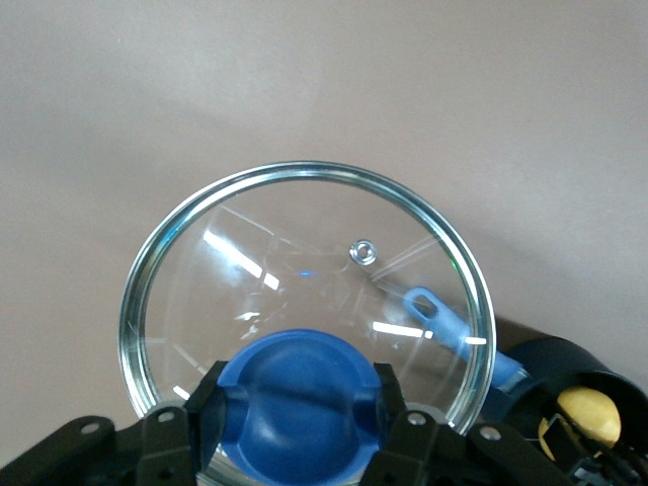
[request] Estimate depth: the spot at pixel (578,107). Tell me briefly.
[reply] Its depth is about 16.6 in.
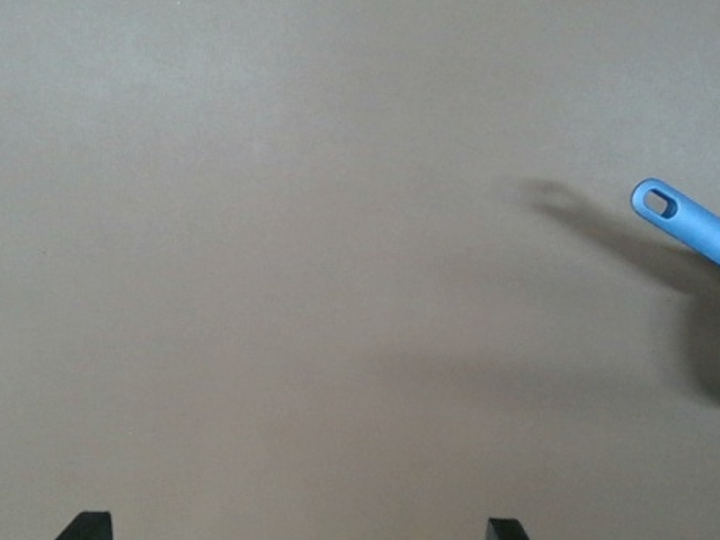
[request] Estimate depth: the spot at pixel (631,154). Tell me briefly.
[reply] Its depth is about 23.0 in.
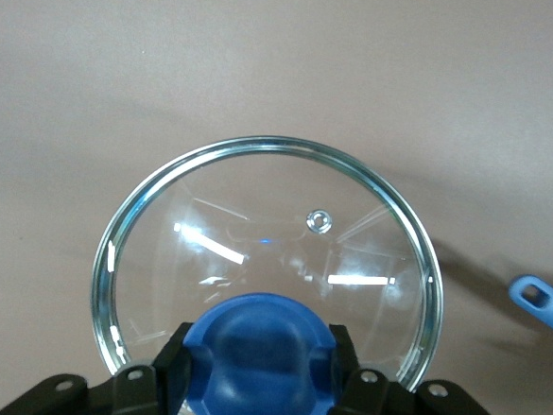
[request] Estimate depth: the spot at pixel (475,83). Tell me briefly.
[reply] Its depth is about 14.4 in.
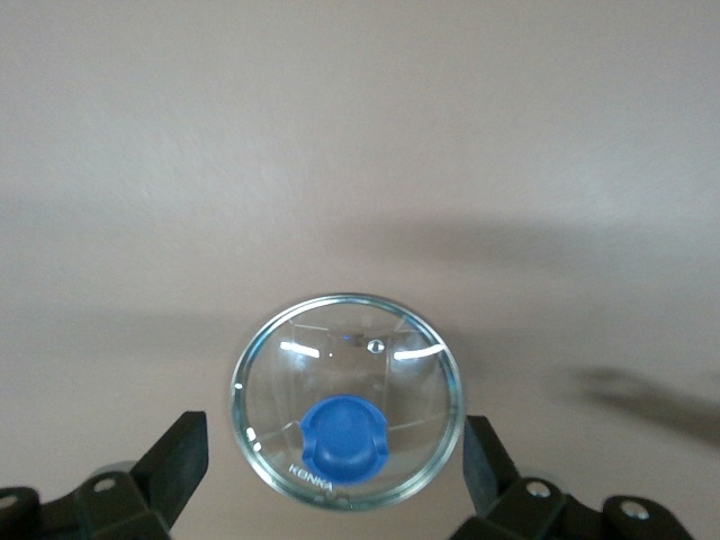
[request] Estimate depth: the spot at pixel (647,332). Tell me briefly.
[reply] Its depth is about 12.9 in.
